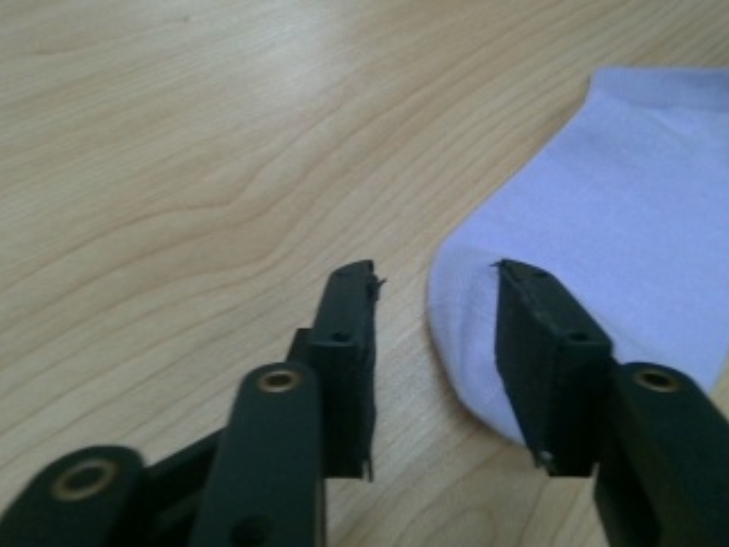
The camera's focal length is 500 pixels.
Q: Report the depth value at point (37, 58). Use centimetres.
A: 19.5 cm
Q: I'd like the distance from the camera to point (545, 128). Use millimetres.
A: 181 mm
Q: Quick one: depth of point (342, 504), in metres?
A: 0.117 m
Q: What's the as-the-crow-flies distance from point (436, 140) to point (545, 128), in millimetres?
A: 42 mm
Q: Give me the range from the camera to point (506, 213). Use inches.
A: 6.3 in
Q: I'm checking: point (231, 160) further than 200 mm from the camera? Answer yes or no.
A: No
